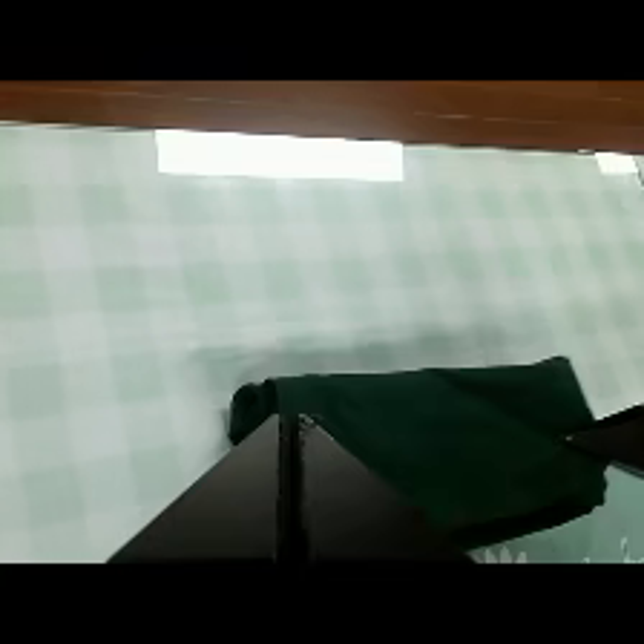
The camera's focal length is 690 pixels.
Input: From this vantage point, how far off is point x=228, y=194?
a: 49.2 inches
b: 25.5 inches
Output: b: 25.5 inches
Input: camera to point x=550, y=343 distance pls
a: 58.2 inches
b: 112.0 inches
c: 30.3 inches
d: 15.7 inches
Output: c: 30.3 inches
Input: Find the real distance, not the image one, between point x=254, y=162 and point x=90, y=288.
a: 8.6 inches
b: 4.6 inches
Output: a: 8.6 inches
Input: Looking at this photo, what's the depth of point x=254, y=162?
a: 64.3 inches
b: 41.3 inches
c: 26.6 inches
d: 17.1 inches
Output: c: 26.6 inches
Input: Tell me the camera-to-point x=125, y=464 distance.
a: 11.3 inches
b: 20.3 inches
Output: b: 20.3 inches
